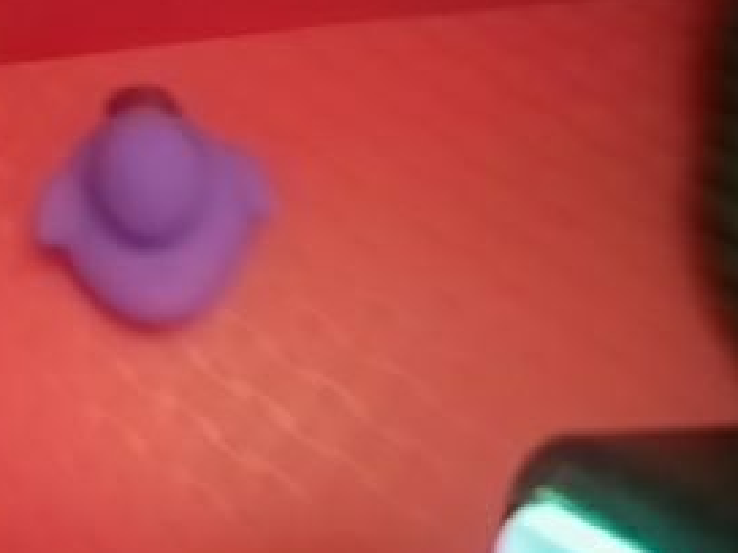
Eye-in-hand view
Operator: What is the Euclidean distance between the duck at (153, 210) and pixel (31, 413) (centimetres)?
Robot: roughly 3.9 cm
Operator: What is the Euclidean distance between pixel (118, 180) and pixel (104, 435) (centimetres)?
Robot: roughly 4.1 cm
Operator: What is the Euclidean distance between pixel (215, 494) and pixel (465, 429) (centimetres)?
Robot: roughly 4.2 cm
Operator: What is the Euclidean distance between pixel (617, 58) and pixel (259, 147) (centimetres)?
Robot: roughly 7.0 cm
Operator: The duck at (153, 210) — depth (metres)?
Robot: 0.122 m from the camera.
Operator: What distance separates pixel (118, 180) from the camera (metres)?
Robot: I'd say 0.121 m.
